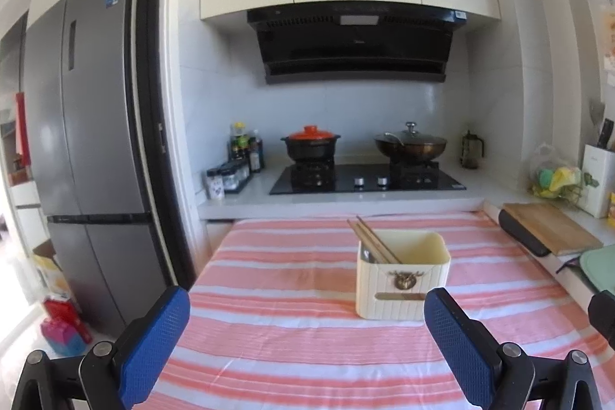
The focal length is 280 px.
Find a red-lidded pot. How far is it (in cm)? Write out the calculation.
Pixel: (308, 145)
Edge pixels: (286, 144), (335, 142)
Size in the image = sqrt((335 - 286)^2 + (144 - 142)^2) = 49 px
Physical size ≈ 19.7 cm
Depth = focal length * physical size / size in the image = 280 * 19.7 / 49 = 112.6 cm
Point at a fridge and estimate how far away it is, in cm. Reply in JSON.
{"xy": [112, 257], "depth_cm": 101.2}
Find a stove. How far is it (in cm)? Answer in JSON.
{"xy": [319, 176], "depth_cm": 112.0}
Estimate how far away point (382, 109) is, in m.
1.312
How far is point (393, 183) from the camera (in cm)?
104.4
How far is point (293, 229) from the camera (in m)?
0.852
